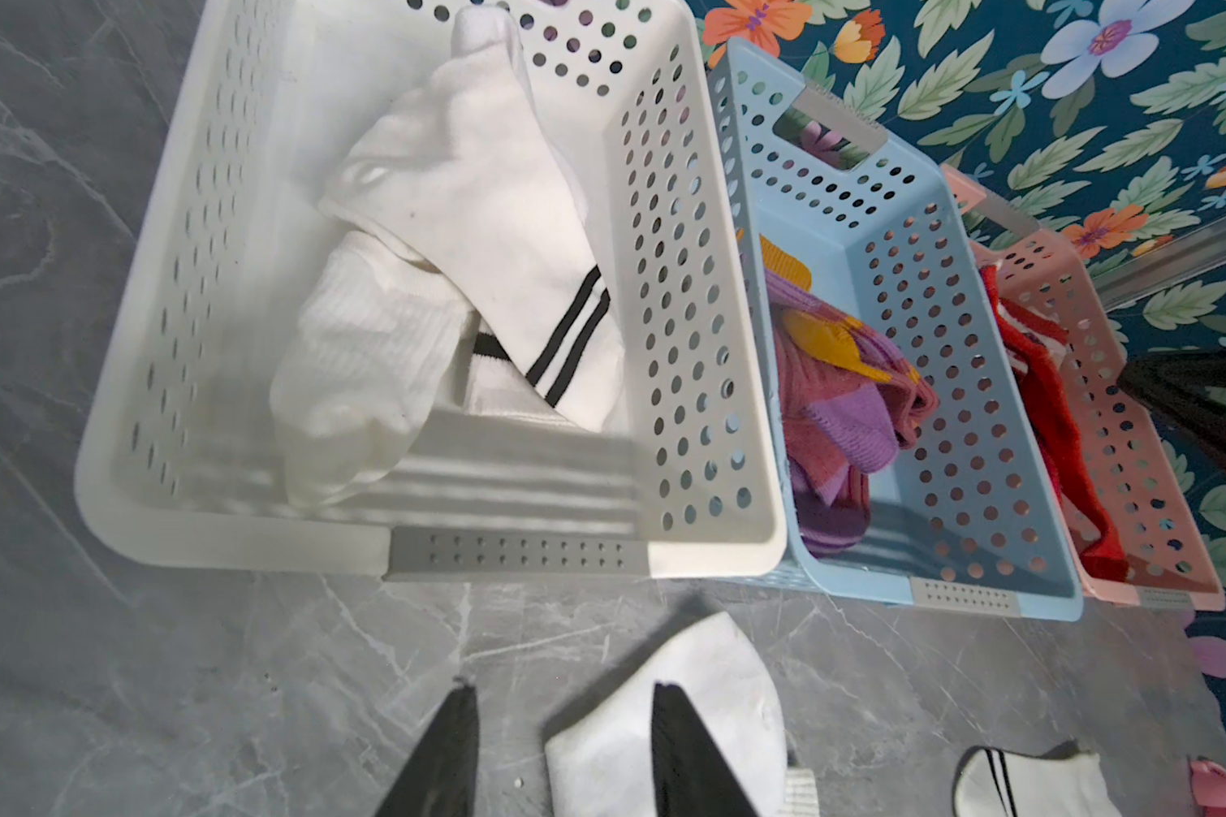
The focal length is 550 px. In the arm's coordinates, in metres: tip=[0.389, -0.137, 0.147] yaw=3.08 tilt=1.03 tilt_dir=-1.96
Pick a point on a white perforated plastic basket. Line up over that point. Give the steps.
White perforated plastic basket: at (243, 546)
Going straight down, the gripper lands at: (404, 711)
Offset right in the picture ≈ -0.059 m
Offset up in the picture ≈ 0.031 m
Picture right, in the arm's axes = (cos(yaw), sin(yaw)) = (cos(3.08), sin(3.08)) = (-0.998, 0.062)
Picture up, in the arm's axes = (-sin(yaw), cos(yaw)) = (-0.062, -0.998)
Move = offset right × picture right + offset up × picture up = -0.059 × (-0.998, 0.062) + 0.031 × (-0.062, -0.998) = (0.057, -0.035) m
Goal = tip + move = (0.389, -0.137) + (0.057, -0.035) = (0.446, -0.172) m
Distance to move = √(0.057² + (-0.035)²) = 0.067 m
Lined up already (within 0.02 m)? 0.067 ≥ 0.02, so no
